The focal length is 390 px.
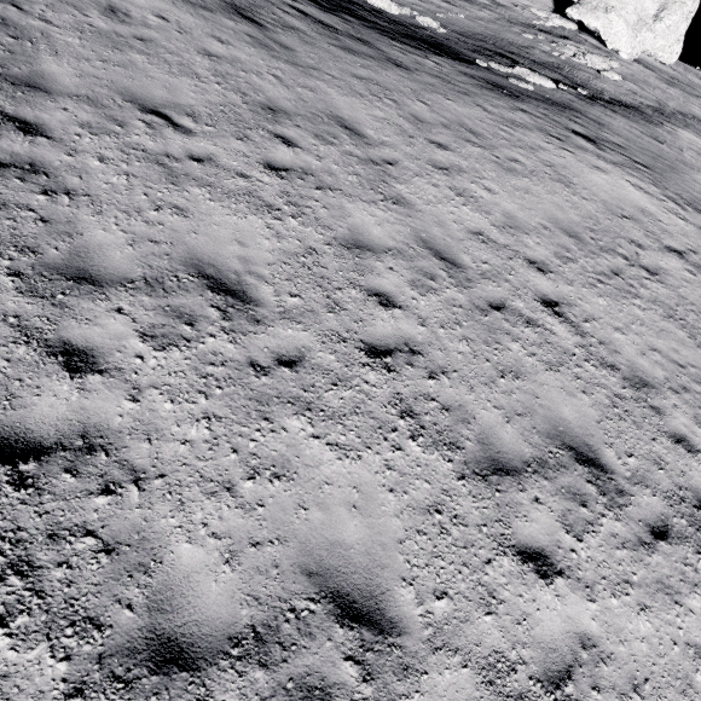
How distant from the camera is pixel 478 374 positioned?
20.0 ft

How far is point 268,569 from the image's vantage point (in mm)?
3828

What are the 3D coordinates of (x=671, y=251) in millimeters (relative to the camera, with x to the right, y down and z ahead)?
(8879, -2745, 10668)

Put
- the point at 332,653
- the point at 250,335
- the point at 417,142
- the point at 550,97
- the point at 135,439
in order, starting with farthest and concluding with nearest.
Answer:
the point at 550,97 > the point at 417,142 > the point at 250,335 > the point at 135,439 > the point at 332,653

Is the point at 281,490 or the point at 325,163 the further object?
the point at 325,163

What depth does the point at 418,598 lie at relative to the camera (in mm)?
4164

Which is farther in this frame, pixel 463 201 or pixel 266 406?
pixel 463 201

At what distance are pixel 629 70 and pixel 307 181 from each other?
112 feet

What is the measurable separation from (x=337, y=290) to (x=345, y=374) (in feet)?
4.80

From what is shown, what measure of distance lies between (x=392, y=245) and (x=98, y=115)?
5392 mm

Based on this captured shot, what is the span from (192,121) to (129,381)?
5.37m

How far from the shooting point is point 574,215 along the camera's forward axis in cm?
992

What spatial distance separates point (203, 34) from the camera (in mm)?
9065

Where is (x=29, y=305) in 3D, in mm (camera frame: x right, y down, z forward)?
(-3588, -514, 4286)

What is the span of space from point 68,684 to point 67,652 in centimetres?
21

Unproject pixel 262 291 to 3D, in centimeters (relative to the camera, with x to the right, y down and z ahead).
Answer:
(-126, -85, 550)

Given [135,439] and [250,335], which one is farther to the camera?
[250,335]

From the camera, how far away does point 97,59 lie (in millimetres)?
7065

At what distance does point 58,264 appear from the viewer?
15.3ft

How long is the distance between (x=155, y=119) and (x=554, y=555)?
9.16 m

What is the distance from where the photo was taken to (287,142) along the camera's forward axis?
7664 millimetres

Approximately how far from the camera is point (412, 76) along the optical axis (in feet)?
39.8

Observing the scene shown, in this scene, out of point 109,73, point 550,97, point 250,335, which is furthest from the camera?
point 550,97
